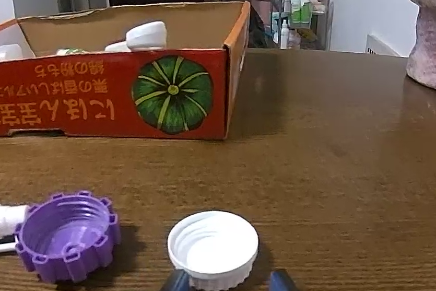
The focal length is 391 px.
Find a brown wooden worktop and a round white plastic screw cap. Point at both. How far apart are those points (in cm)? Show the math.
Brown wooden worktop: pixel (360, 203), depth ≈ 22.6 cm
Round white plastic screw cap: pixel (212, 248), depth ≈ 16.4 cm
Gap in the image plane ≈ 8.7 cm
Depth gap = 22.6 - 16.4 = 6.2 cm
Total distance = sqrt(gap in the image plane^2 + depth gap^2) = sqrt(8.7^2 + 6.2^2) = 10.7 cm
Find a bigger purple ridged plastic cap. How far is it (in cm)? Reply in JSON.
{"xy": [66, 237], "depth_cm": 19.4}
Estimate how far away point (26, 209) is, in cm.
18.7
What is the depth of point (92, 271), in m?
0.18
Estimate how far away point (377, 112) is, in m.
0.34
